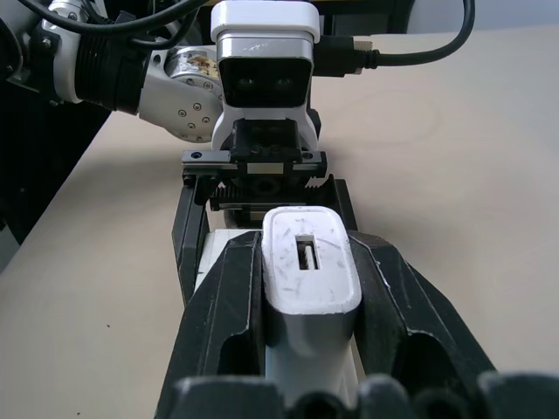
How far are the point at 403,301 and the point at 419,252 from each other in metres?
0.147

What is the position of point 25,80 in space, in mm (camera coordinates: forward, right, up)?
(215, -158, 81)

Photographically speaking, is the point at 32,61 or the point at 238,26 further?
the point at 32,61

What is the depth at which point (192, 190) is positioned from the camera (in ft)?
0.564

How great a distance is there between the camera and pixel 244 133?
0.173 metres

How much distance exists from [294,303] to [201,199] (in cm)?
11.2

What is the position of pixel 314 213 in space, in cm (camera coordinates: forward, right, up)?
(9.5, 1.1, -0.1)

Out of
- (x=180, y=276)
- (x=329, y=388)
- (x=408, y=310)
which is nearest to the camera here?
(x=408, y=310)

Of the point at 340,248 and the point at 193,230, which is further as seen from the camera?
the point at 193,230

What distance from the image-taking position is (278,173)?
0.175m

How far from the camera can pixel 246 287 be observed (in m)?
0.066

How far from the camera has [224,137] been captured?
19.7 centimetres

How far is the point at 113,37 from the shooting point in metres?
0.165

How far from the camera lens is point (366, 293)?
0.239 ft

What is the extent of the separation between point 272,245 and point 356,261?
2.1 cm

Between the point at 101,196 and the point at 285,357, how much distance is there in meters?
0.225

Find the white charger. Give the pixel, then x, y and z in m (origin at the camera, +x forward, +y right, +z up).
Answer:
[308,267], at (0.082, 0.008, -0.014)

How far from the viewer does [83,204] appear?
25.0cm
